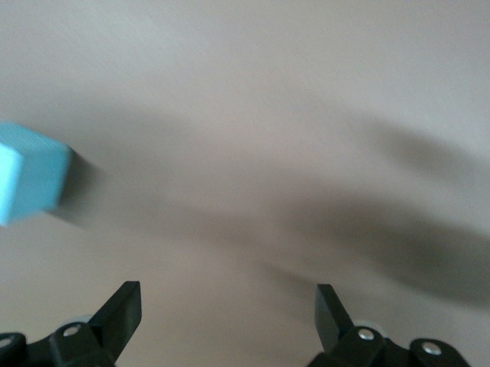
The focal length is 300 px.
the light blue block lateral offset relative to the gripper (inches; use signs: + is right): -6.2
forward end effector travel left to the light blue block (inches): 3.0
